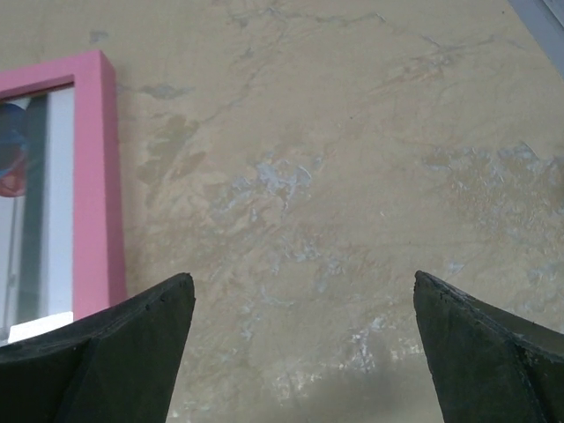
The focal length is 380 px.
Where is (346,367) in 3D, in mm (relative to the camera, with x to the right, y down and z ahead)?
(34, 82, 198)

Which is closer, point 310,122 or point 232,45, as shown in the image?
point 310,122

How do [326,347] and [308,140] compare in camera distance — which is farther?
[308,140]

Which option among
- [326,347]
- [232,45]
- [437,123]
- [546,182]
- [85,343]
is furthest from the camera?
[232,45]

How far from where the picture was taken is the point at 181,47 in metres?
0.32

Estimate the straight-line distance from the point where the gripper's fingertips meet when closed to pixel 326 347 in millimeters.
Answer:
73

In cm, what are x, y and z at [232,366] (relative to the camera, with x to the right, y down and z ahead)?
(-2.6, 8.3, 20.6)

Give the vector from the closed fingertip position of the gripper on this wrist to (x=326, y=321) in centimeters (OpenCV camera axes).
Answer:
(1.7, 3.2, 6.2)

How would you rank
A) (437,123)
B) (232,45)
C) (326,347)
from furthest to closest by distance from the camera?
(232,45) > (437,123) > (326,347)

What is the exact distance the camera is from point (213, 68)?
11.92 inches

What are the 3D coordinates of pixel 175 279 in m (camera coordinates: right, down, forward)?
(-0.036, 0.024, 0.135)

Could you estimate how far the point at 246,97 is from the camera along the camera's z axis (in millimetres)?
286

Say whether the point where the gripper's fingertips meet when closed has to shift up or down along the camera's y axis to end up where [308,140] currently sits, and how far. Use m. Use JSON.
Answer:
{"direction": "up", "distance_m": 0.077}

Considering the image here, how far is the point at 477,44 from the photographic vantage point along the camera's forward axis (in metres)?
0.28

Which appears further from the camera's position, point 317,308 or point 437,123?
point 437,123

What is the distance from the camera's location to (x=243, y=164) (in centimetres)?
26.1

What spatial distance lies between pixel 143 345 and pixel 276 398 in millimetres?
116

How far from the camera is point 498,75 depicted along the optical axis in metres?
0.27

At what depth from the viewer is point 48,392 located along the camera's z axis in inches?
2.63

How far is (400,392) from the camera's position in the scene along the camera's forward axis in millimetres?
189

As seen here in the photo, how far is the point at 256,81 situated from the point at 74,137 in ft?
0.43

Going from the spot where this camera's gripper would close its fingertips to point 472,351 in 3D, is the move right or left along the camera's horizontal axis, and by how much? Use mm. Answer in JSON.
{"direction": "right", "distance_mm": 40}

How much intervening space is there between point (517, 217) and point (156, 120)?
252mm

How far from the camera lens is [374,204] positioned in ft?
0.77

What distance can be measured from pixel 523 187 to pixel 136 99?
279 millimetres

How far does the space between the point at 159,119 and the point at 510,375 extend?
10.66 inches

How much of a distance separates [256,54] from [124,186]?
143 mm
